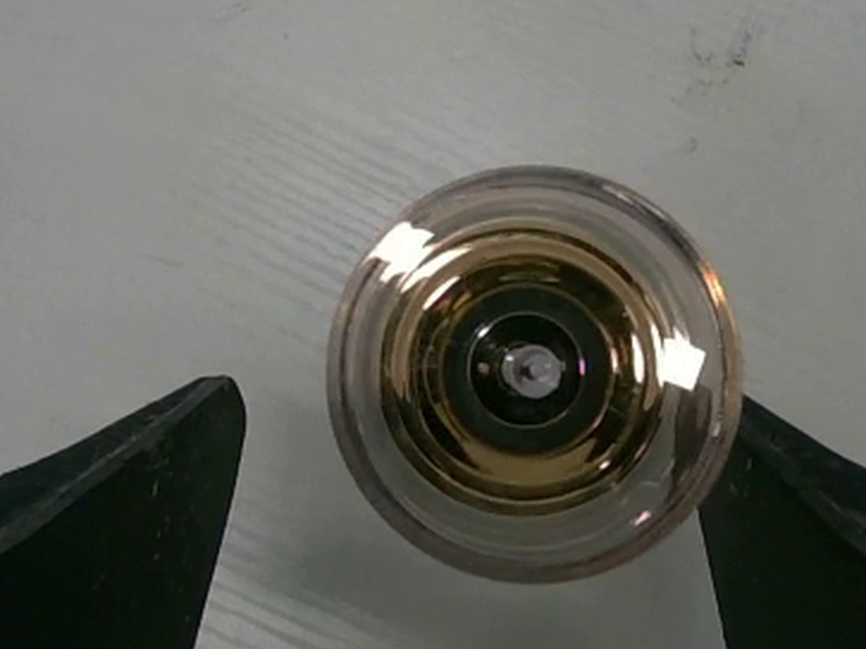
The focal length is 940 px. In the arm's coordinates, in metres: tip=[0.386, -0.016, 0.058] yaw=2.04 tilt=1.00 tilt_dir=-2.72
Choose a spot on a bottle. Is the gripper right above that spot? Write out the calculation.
Bottle: at (533, 371)
Spot straight below the gripper: (463, 403)
Error right in the image ≈ 0.006 m
Error up in the image ≈ 0.003 m
Image right, in the arm's axes = (cos(yaw), sin(yaw)) = (cos(2.04), sin(2.04)) = (-0.452, 0.892)
Image up, in the arm's axes = (-sin(yaw), cos(yaw)) = (-0.892, -0.452)
Move = error right × image right + error up × image up = 0.006 × (-0.452, 0.892) + 0.003 × (-0.892, -0.452) = (-0.005, 0.004) m
Target = tip + move = (0.386, -0.016) + (-0.005, 0.004) = (0.381, -0.012) m
Length of the move = √((-0.005)² + 0.004²) = 0.006 m
Lined up (within 0.02 m)? 0.006 < 0.02, so yes
